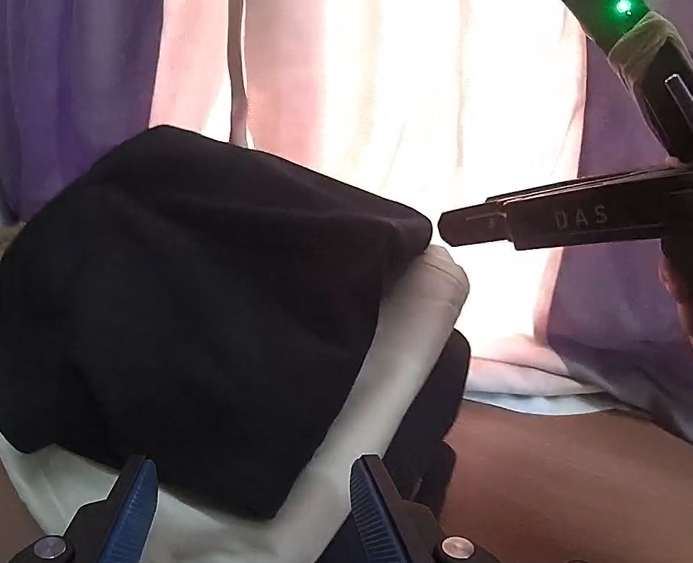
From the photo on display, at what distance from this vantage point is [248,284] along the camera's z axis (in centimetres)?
16.6

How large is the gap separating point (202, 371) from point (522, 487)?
28.9cm

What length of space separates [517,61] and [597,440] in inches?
13.58

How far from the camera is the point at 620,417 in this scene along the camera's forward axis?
0.386m

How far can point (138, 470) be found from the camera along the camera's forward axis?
0.292 ft

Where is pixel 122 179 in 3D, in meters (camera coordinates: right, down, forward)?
(-0.105, -0.053, 0.190)

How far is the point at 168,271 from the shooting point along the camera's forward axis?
6.38 inches

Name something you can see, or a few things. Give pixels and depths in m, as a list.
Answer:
- white garment [316, 531]: 0.126 m
- wooden table [580, 509]: 0.283 m

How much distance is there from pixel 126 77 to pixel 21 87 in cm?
22.6

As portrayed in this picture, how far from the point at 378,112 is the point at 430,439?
274 mm

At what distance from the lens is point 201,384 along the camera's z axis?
0.135m

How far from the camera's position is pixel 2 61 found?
0.497m

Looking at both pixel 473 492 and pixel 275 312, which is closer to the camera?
pixel 275 312

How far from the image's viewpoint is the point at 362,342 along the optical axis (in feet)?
0.555

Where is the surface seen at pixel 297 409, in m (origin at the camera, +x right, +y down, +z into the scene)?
(-0.016, 0.043, 0.143)

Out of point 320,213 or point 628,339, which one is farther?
point 628,339

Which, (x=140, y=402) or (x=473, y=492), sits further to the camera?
(x=473, y=492)

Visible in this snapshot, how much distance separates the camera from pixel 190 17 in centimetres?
36.7
